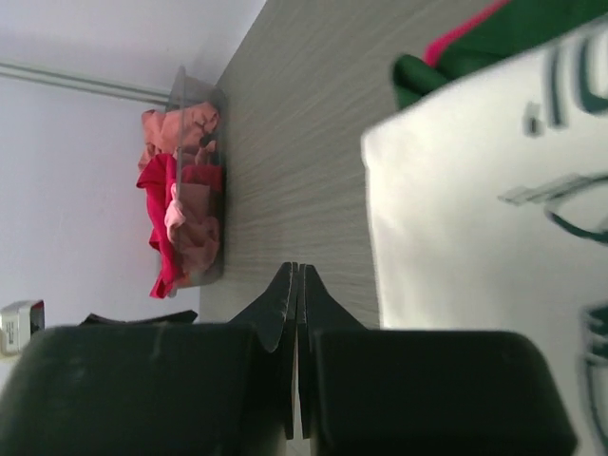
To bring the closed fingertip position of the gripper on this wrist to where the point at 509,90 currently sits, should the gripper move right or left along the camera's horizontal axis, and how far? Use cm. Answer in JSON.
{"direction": "right", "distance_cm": 7.3}

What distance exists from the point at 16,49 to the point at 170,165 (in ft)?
1.230

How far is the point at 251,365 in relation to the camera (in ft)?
0.129

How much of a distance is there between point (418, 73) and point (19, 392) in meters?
0.181

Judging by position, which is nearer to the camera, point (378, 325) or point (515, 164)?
point (515, 164)

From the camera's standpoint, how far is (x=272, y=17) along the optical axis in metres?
0.514

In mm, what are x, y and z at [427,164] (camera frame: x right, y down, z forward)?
(51, -26, 157)

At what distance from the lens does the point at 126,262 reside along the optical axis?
85.0 centimetres

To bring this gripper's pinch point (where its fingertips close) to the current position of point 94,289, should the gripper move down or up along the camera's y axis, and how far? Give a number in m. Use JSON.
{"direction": "down", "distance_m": 0.119}

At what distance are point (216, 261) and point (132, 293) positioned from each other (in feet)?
1.025

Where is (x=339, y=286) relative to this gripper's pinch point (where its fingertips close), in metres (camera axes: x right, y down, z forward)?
(0.033, 0.034, 0.180)

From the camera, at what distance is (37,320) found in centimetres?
34.7

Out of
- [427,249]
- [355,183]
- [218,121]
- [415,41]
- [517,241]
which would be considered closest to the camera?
[517,241]

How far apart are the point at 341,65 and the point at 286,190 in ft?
0.510

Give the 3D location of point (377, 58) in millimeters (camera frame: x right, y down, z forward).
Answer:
(57, -135, 295)

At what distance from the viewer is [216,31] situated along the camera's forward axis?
63.2cm

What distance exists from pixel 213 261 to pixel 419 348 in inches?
25.99

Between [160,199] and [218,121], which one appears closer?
[160,199]

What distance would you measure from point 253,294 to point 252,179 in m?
0.170

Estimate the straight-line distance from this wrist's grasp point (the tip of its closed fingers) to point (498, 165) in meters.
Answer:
0.083

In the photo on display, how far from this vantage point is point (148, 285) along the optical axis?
0.871m

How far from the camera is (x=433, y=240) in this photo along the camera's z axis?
15.2 centimetres

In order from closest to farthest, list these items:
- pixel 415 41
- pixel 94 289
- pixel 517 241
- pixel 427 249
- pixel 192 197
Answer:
pixel 517 241 < pixel 427 249 < pixel 415 41 < pixel 192 197 < pixel 94 289

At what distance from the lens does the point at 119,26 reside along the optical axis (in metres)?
0.625

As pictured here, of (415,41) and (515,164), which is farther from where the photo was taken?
(415,41)

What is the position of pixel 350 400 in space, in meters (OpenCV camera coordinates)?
(0.004, 0.014, 0.031)

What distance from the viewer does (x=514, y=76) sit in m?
0.125
